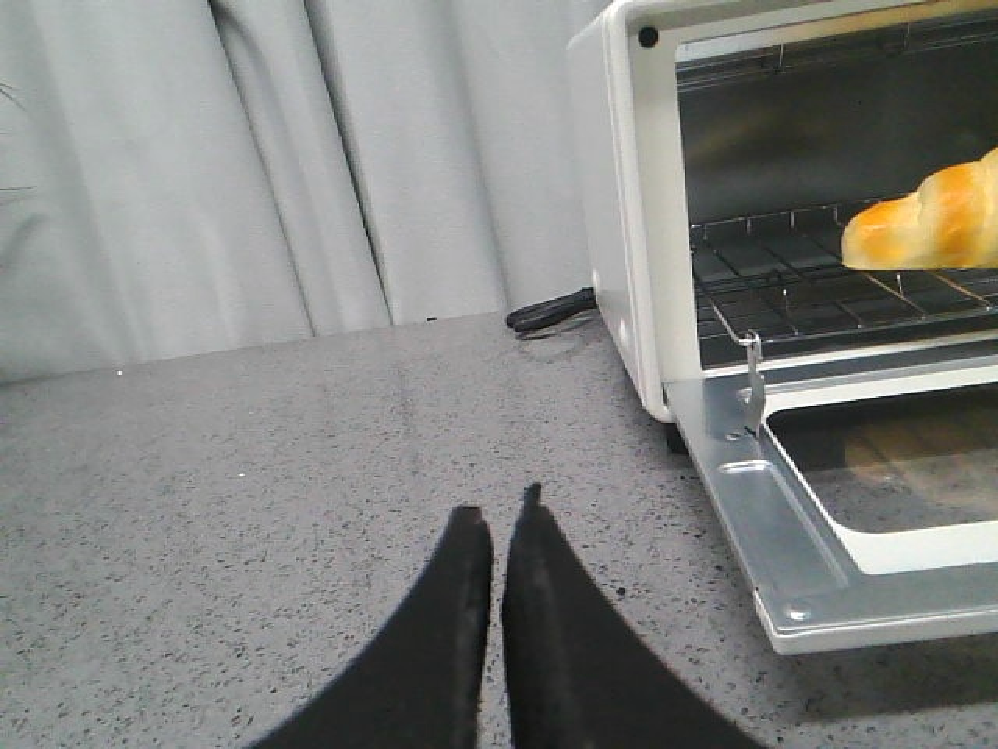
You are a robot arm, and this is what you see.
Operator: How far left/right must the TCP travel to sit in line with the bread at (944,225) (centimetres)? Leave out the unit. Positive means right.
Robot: +17.9
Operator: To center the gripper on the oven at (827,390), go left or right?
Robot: right
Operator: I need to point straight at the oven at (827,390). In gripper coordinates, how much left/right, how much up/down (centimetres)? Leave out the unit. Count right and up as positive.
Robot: (+14.1, -6.1)
